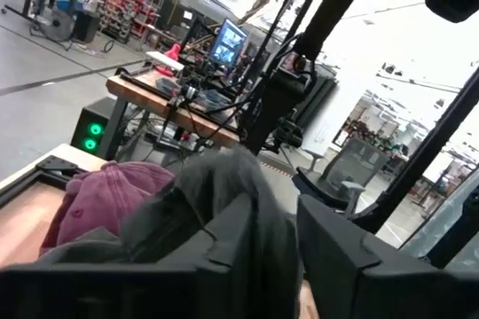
Input: What is the forward (approach-axis) distance from the jaw tips to the hat? Reply in plain English.
Output: That'd be 12.2 cm.
Input: The gripper must shift which way to line up with the hat, left or right? Reply in plain English.
Output: Left, that's it.
